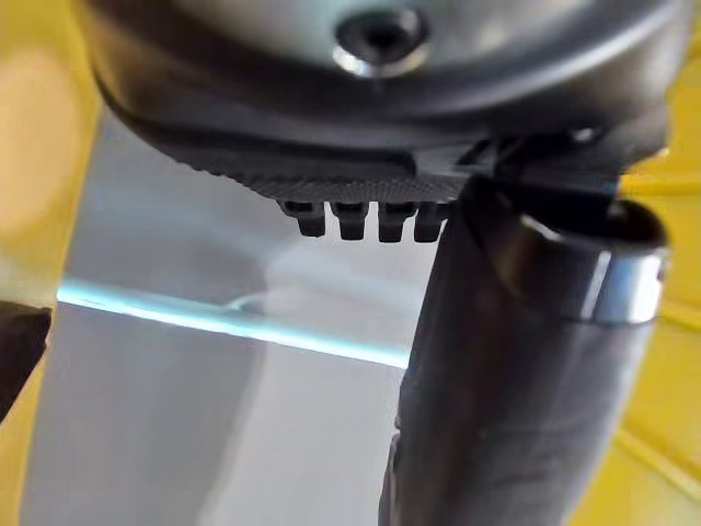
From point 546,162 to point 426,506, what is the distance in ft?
0.23

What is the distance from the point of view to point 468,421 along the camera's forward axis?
0.179 ft

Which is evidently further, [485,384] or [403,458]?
[403,458]

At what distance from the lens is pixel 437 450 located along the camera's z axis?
62 millimetres

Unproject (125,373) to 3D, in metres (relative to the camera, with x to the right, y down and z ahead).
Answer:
(-0.136, 0.052, 0.188)

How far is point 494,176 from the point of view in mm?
58

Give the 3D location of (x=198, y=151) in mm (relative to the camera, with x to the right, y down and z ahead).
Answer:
(-33, -25, 65)

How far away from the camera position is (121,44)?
4.7 centimetres

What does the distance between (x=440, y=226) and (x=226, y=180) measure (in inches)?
5.45

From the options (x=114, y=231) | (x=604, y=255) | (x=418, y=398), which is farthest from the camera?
(x=114, y=231)

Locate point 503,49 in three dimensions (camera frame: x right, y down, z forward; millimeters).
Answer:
(20, -33, 48)

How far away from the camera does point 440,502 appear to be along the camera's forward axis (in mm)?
64

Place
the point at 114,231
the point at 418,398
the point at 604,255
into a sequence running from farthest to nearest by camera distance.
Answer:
the point at 114,231
the point at 418,398
the point at 604,255

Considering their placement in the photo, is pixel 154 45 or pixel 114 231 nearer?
pixel 154 45

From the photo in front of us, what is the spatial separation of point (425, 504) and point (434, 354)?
0.107ft

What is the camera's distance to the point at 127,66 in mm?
50

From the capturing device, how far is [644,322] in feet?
0.16

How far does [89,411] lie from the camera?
185 millimetres

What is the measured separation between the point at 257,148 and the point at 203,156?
0.043 ft

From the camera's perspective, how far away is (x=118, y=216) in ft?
0.58

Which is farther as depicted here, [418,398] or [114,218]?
[114,218]

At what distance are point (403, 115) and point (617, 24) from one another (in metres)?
0.03
